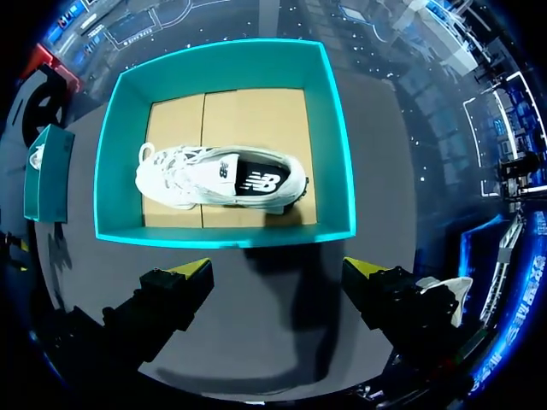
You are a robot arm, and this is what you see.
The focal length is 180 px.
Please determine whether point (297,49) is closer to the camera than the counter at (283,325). Yes
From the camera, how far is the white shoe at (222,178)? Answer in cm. 21.4
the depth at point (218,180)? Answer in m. 0.214
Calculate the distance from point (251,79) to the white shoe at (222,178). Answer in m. 0.225
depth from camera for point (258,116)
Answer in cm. 33.0
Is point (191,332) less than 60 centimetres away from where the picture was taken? Yes
